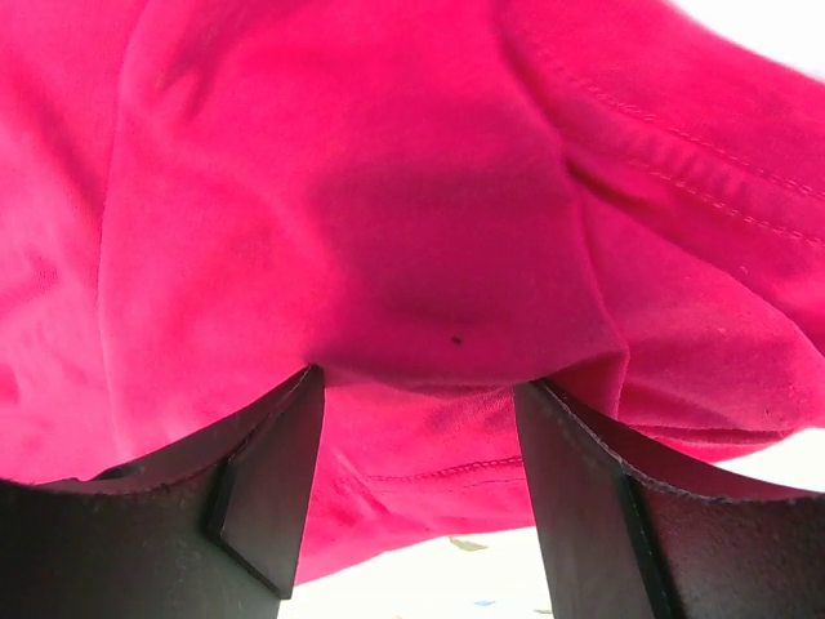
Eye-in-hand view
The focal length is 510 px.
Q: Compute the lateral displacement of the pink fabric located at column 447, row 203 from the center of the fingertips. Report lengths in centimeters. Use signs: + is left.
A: -0.7
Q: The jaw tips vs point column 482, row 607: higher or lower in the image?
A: higher
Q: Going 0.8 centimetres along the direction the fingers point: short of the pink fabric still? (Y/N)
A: Y
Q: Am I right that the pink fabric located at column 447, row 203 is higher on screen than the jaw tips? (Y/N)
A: Y
